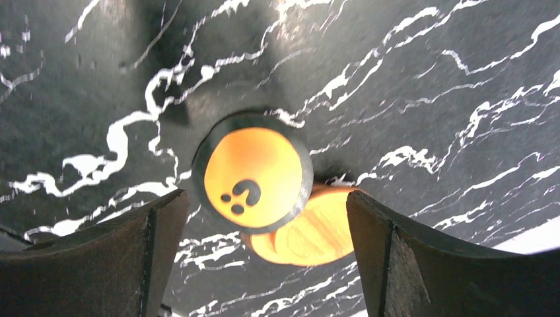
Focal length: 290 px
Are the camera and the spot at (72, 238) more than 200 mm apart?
No.
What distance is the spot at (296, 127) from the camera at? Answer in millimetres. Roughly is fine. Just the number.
197
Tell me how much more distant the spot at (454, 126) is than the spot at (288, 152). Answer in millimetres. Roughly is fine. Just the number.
43
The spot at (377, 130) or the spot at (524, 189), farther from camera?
spot at (524, 189)
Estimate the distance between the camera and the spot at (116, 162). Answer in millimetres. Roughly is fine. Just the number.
181
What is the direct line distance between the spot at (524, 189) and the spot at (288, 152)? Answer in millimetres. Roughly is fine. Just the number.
288
